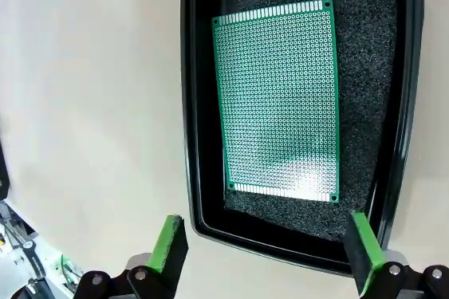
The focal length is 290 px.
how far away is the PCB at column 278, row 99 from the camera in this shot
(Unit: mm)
172
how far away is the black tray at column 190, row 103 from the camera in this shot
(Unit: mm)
179
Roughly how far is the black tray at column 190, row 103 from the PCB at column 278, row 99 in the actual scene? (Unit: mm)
56
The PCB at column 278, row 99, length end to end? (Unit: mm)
121
